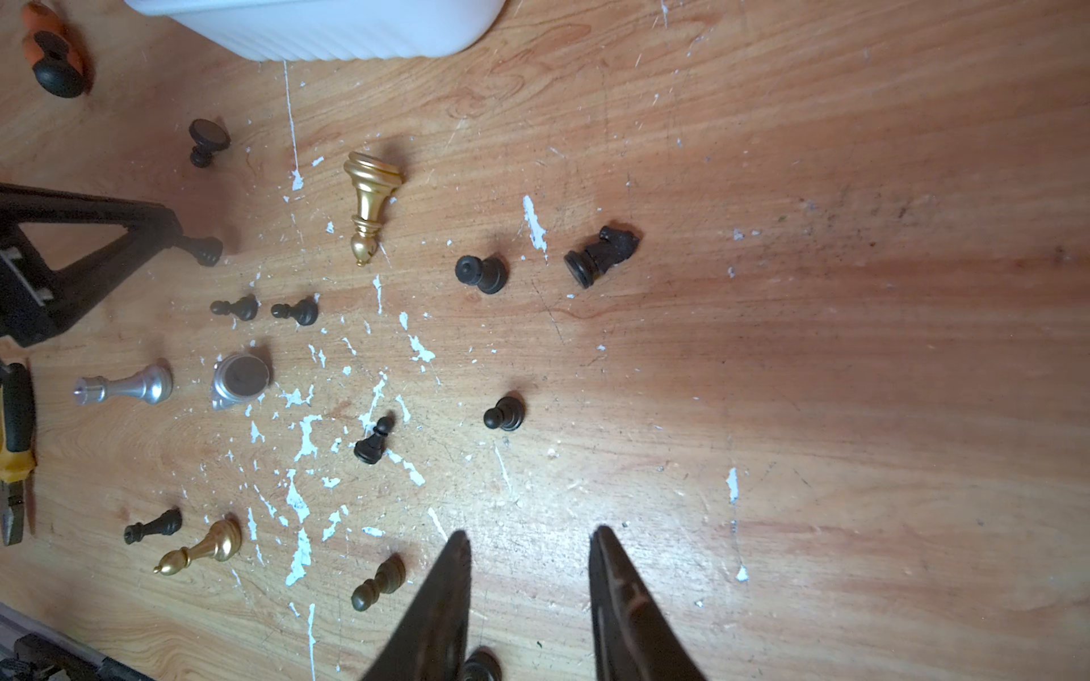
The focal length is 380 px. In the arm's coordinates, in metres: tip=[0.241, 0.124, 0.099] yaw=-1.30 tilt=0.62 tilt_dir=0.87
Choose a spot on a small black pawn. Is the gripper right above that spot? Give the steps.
Small black pawn: pixel (478, 273)
Going straight down, the gripper lands at: (606, 458)
Offset right in the image ≈ -0.052 m
Offset up in the image ≈ 0.079 m
Image right, in the arm's axes = (cos(yaw), sin(yaw)) = (cos(-1.30), sin(-1.30)) = (0.267, -0.964)
Image up, in the arm's axes = (-sin(yaw), cos(yaw)) = (0.964, 0.267)
Move = offset right × image right + offset up × image up = -0.052 × (0.267, -0.964) + 0.079 × (0.964, 0.267) = (0.062, 0.071) m
New position = tip + move = (0.241, 0.124) + (0.062, 0.071) = (0.303, 0.195) m
Length of the move = √(0.062² + 0.071²) = 0.094 m
Lined up (within 0.02 m)? 0.094 ≥ 0.02, so no
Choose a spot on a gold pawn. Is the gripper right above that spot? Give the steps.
Gold pawn: pixel (221, 542)
Going straight down, the gripper lands at: (606, 458)
Offset right in the image ≈ -0.259 m
Offset up in the image ≈ -0.077 m
Image right, in the arm's axes = (cos(yaw), sin(yaw)) = (cos(-1.30), sin(-1.30)) = (0.267, -0.964)
Image up, in the arm's axes = (-sin(yaw), cos(yaw)) = (0.964, 0.267)
Move = offset right × image right + offset up × image up = -0.259 × (0.267, -0.964) + (-0.077) × (0.964, 0.267) = (-0.143, 0.229) m
New position = tip + move = (0.241, 0.124) + (-0.143, 0.229) = (0.098, 0.353) m
Length of the move = √((-0.143)² + 0.229²) = 0.270 m
Lined up (within 0.02 m)? 0.270 ≥ 0.02, so no
